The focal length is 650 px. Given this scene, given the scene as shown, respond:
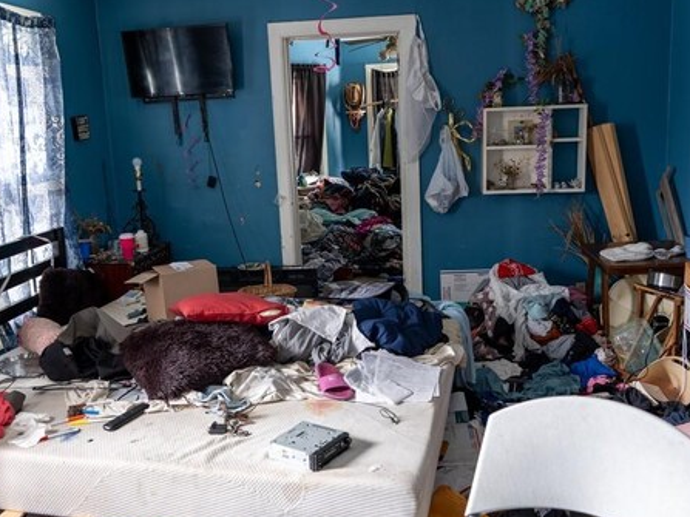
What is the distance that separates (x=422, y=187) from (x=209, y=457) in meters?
2.83

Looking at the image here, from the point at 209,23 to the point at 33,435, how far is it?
3.06 metres

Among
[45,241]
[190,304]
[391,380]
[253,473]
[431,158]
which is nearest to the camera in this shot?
[253,473]

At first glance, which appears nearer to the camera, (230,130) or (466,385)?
(466,385)

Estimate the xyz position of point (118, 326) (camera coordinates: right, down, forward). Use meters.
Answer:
(-1.00, 0.30, 2.89)

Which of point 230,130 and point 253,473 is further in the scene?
point 230,130

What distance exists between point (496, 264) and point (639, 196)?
102 centimetres

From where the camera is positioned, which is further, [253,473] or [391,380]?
[391,380]

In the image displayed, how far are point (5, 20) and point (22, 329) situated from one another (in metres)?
1.59

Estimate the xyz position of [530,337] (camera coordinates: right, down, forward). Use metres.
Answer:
(1.05, 0.45, 3.71)

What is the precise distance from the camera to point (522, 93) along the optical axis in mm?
4173

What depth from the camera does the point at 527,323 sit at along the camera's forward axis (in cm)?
373

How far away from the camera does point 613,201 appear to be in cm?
409

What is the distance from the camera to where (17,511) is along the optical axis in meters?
2.04

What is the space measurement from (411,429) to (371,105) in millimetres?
6298

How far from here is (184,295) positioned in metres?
3.33

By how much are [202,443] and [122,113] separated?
319cm

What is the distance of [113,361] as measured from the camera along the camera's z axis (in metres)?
2.65

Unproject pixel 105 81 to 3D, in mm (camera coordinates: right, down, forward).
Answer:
(-1671, -1241, 4542)

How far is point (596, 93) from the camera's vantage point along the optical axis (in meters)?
4.13

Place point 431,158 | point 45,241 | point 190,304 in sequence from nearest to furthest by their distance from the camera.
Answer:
point 190,304 → point 45,241 → point 431,158

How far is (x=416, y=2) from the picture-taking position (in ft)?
13.6

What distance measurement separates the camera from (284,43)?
4.35 m
